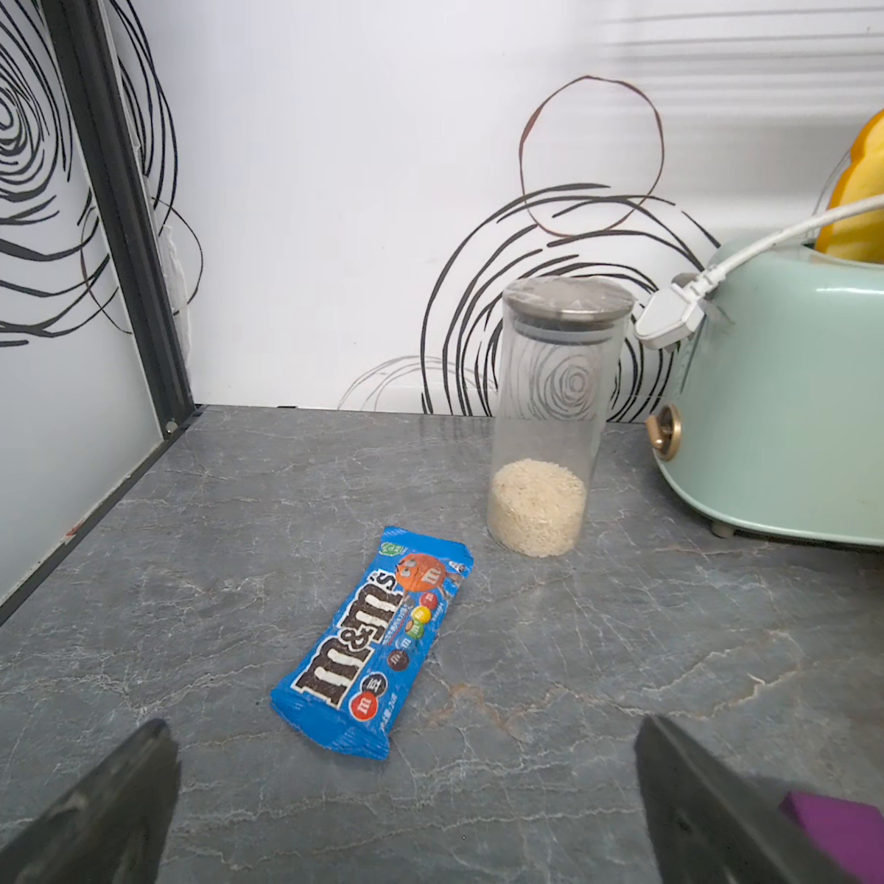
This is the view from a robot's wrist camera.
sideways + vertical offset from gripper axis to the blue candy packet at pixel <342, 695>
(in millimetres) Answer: Left: 29 mm and down: 113 mm.
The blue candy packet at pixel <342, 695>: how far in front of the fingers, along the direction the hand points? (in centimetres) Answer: About 9.4 cm.
